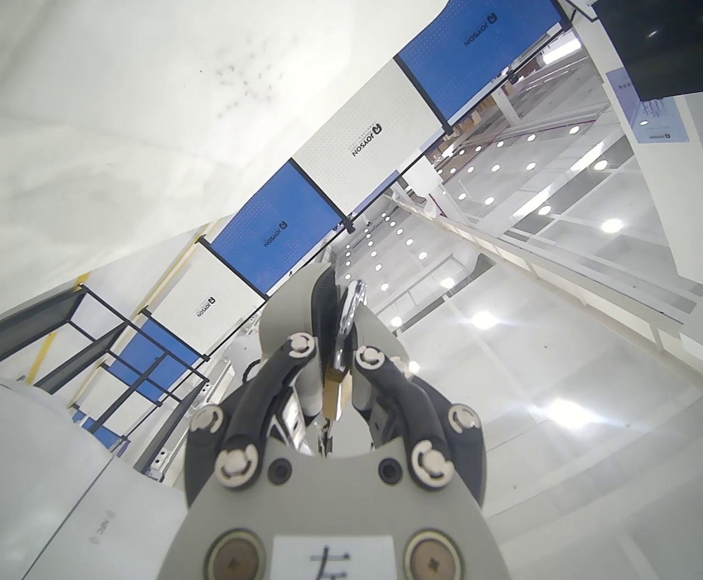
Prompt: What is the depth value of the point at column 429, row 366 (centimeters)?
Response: 914.4

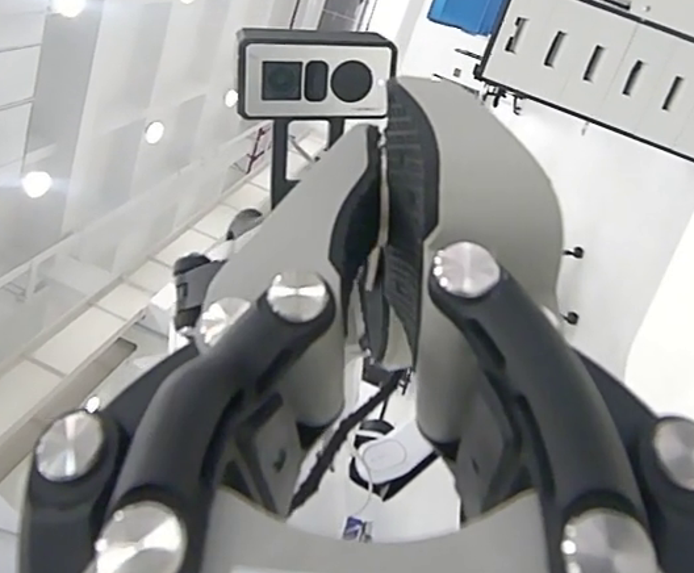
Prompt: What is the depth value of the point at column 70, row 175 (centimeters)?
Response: 454.7

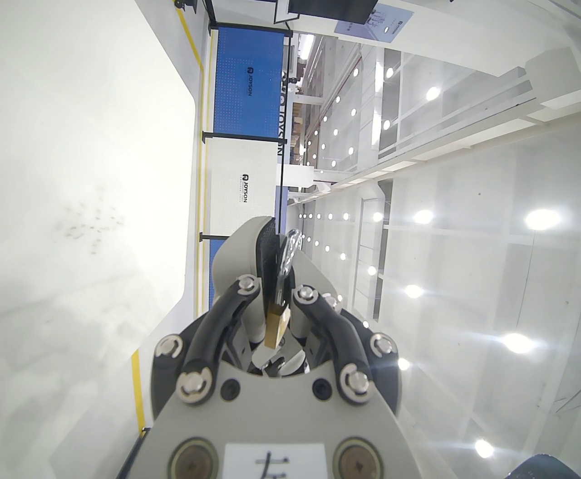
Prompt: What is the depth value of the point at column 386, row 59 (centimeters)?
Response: 769.9

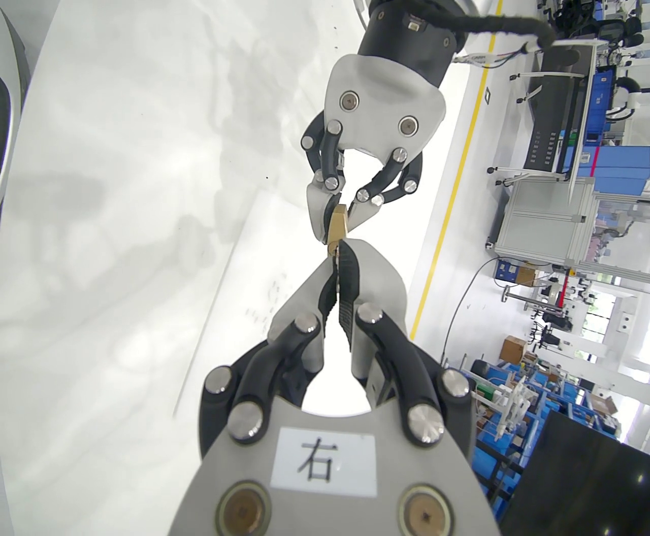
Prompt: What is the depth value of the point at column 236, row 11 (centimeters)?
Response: 22.9

